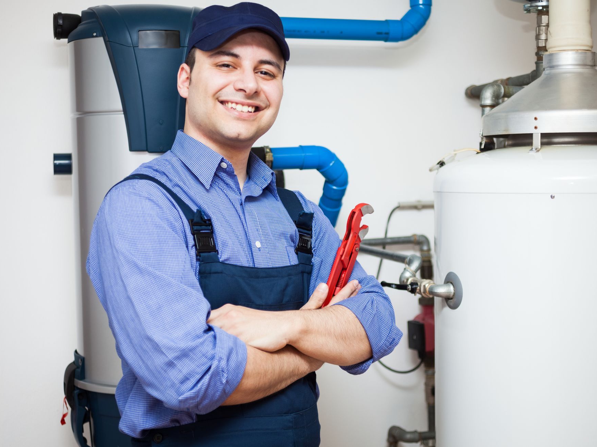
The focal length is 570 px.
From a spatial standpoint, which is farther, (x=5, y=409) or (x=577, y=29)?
(x=5, y=409)

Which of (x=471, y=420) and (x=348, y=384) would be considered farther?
(x=348, y=384)

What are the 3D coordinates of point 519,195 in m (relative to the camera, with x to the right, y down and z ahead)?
(0.41, -0.05, 1.06)

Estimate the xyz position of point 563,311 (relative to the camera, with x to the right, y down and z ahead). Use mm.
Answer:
(490, 162, 1055)

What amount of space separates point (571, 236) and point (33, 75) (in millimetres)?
1496

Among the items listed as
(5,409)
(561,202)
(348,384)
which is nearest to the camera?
(561,202)

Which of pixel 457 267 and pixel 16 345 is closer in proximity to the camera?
pixel 457 267

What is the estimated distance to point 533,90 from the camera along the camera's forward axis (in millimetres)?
1213

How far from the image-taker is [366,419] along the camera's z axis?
2033 mm

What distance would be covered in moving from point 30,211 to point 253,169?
34.1 inches

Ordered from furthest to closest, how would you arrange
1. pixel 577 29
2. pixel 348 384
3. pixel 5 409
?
1. pixel 348 384
2. pixel 5 409
3. pixel 577 29

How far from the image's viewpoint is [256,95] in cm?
112

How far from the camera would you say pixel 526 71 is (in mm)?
2111

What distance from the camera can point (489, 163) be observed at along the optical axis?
112 cm

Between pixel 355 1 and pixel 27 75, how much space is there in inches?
42.1

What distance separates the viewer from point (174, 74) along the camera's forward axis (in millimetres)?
1246

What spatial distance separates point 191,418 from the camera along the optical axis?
0.92 metres

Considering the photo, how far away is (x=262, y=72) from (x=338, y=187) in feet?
2.04

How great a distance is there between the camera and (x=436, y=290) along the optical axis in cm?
120

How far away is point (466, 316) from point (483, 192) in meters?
0.26

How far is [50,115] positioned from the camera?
1.68 meters

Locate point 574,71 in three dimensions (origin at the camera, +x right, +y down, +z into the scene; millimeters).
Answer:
(584, -321, 1208)

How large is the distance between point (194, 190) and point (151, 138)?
0.28 m
